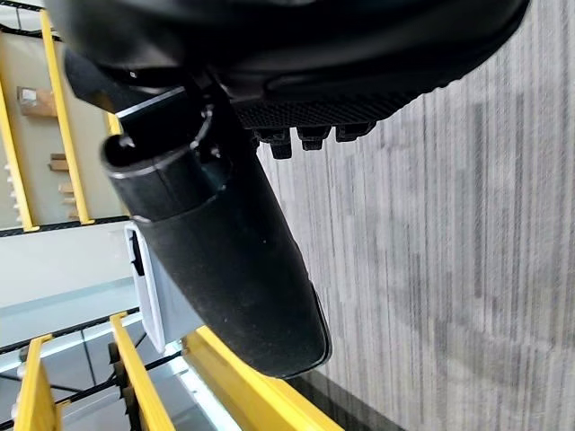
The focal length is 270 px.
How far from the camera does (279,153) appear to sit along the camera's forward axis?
120 millimetres

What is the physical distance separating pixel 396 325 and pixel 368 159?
0.482 meters

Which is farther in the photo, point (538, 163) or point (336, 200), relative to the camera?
point (336, 200)

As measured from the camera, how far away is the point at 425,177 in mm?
656

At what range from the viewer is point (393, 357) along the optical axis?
0.799 metres

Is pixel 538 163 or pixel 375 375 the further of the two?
pixel 375 375

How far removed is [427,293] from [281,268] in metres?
0.733

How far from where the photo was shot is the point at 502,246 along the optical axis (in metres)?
0.549

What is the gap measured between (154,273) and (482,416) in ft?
3.516

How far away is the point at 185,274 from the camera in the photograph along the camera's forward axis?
0.069 meters

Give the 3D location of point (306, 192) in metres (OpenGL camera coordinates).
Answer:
(0.078, 0.119, -1.019)

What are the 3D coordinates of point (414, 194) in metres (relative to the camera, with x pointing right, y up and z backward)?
(0.324, 0.075, -0.683)

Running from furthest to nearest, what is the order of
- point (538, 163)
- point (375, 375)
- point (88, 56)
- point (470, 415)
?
point (375, 375), point (470, 415), point (538, 163), point (88, 56)

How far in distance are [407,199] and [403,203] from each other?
1.3cm

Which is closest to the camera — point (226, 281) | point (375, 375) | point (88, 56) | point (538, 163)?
point (88, 56)

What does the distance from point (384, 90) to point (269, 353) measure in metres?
0.077

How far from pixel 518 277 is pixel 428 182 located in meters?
0.264

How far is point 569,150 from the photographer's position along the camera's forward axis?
454 millimetres

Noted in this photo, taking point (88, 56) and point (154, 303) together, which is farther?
point (154, 303)

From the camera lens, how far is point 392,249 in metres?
0.754

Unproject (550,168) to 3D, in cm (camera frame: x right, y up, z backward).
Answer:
(46.8, 9.9, -47.6)

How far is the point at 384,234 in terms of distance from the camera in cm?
76.7

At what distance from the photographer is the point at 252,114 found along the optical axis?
0.221ft
